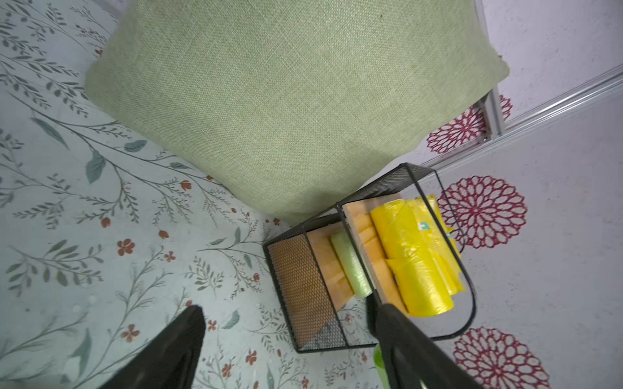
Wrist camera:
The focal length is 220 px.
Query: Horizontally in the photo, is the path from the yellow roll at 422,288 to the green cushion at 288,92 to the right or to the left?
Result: left
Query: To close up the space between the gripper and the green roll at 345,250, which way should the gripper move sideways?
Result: right
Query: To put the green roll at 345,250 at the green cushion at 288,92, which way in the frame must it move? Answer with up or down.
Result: up
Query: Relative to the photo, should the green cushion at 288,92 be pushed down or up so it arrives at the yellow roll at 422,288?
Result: down
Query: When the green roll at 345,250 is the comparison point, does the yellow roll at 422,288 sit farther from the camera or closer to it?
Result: closer
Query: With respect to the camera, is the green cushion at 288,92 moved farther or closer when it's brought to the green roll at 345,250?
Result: farther
